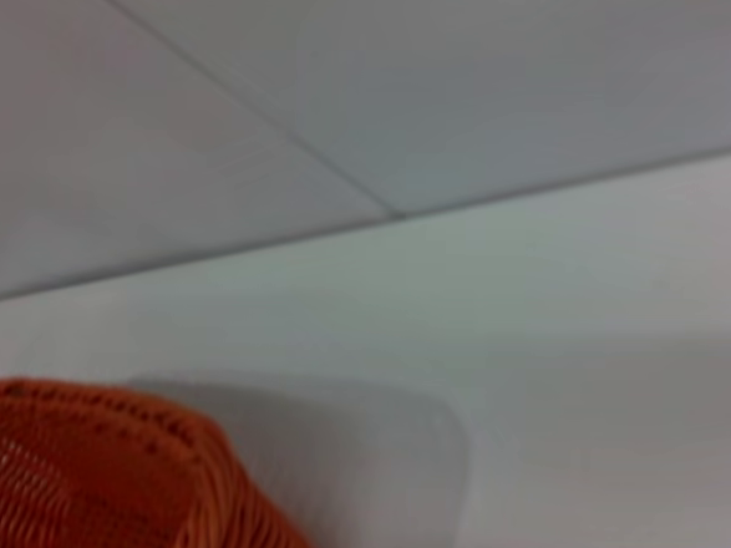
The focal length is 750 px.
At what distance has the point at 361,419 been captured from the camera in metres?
0.32

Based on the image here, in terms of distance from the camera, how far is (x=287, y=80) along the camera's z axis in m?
0.29

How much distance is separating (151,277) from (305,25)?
0.31 metres

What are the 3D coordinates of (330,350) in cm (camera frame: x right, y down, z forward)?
(-1.7, 3.6, 35.8)

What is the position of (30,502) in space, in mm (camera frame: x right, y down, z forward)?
(-189, 129, 432)

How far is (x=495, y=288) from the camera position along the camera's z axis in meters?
0.30

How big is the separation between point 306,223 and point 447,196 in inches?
3.72

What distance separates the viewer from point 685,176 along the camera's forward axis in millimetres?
268

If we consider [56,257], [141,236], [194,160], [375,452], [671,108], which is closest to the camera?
[671,108]

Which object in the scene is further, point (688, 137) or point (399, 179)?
point (399, 179)

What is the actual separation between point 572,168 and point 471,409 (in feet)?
0.33

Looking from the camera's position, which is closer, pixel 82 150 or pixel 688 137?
pixel 688 137

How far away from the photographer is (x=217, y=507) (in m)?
0.22

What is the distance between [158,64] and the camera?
0.30 m

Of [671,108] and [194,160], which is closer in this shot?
[671,108]

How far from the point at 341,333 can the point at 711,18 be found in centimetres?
20.8

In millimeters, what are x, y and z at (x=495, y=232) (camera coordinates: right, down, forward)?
(55, -18, 320)

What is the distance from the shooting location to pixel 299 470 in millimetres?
335

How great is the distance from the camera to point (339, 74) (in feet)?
0.91

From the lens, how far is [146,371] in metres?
0.47

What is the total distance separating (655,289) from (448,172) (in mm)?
102

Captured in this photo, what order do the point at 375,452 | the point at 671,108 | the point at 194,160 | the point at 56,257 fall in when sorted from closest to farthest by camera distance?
the point at 671,108, the point at 375,452, the point at 194,160, the point at 56,257

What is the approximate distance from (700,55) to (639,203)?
65 millimetres
